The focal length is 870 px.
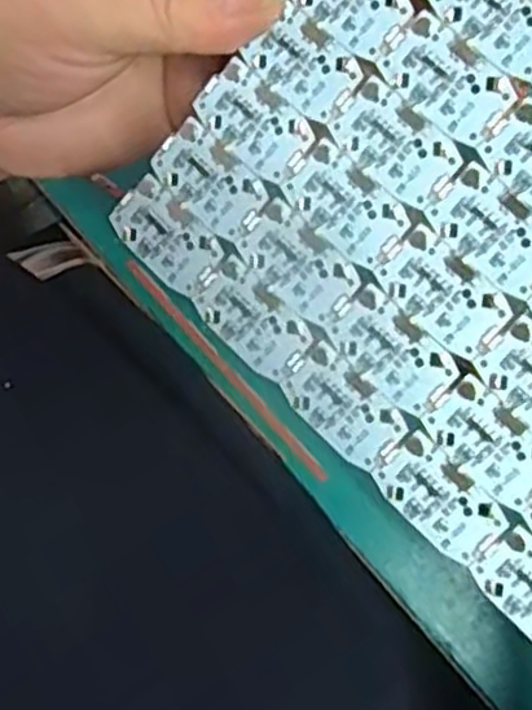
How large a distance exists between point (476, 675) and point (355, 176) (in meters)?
0.224

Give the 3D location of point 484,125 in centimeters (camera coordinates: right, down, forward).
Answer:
(4.7, -4.9, 17.8)

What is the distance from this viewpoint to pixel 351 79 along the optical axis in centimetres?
18.9

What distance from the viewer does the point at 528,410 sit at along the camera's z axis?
0.614 ft

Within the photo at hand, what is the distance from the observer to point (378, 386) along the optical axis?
200 mm

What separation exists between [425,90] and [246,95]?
4.3 cm

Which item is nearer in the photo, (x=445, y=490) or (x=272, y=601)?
(x=445, y=490)

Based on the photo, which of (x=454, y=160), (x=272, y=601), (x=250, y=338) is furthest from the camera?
(x=272, y=601)

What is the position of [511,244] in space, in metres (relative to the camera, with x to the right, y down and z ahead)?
(0.053, -0.024, 0.181)

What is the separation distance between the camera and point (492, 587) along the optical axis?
199 millimetres

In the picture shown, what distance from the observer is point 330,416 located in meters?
0.206

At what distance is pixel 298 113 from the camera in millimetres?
195

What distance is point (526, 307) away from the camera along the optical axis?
18.3 cm

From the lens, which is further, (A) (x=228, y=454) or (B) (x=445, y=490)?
(A) (x=228, y=454)

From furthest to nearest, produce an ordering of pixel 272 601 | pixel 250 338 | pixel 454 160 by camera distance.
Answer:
pixel 272 601 > pixel 250 338 > pixel 454 160

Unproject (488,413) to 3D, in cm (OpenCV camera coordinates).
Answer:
(4.9, 1.3, 19.1)

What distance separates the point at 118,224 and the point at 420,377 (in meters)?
0.084

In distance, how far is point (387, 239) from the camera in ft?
0.631

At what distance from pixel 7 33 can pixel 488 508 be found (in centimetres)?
15.6

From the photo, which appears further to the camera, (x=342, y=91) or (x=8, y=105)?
(x=8, y=105)

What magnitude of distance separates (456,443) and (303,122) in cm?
8.1

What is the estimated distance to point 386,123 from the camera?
0.187 m
